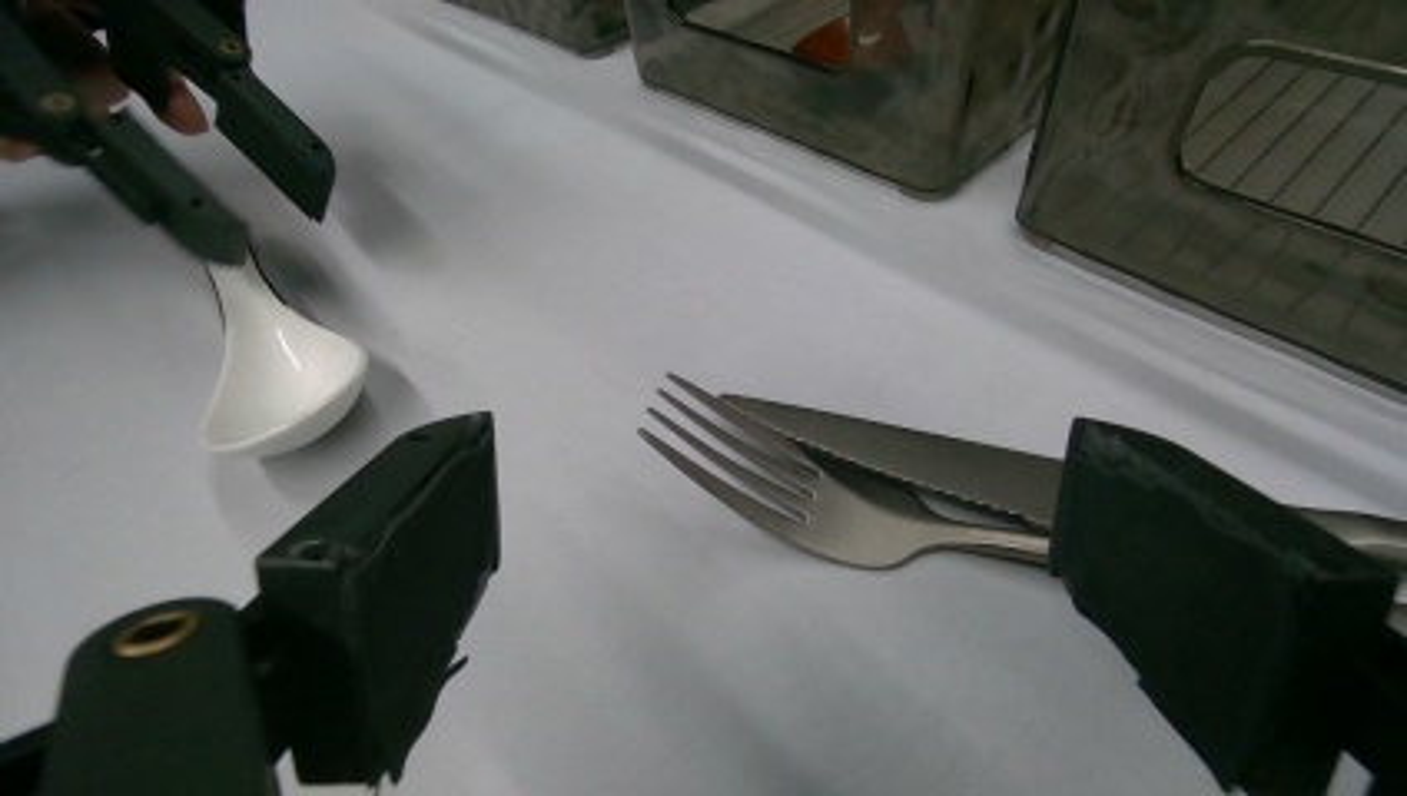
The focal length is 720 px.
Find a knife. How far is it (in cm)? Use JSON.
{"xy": [993, 479], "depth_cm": 14.8}
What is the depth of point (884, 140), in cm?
21.9
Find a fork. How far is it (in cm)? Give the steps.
Position in the image: (834, 509)
Edges: (817, 552), (853, 470)
Size in pixels = sqrt((853 - 817)**2 + (552 - 470)**2) = 90 px
Physical size ~ 2.0 cm
Distance from the camera = focal length * physical size / size in pixels = 720 * 2.0 / 90 = 16.0 cm
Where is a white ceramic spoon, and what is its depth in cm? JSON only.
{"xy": [296, 366], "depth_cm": 19.5}
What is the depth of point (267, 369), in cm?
19.6
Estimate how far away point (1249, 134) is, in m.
0.22
